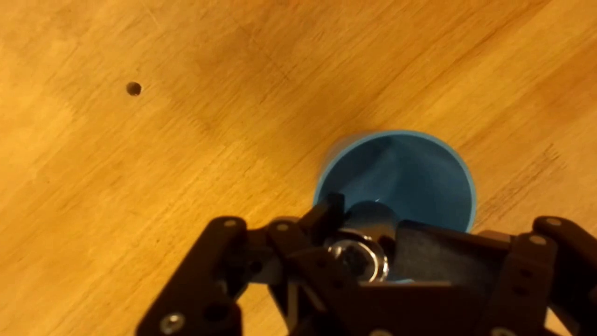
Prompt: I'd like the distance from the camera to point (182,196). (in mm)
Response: approx. 244 millimetres

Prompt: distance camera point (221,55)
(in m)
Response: approx. 0.224 metres

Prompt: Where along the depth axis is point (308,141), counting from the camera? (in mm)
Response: approx. 236 millimetres

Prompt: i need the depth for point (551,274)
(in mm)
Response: approx. 89 millimetres

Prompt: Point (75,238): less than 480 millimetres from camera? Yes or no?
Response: yes

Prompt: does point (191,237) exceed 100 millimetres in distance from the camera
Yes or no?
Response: yes

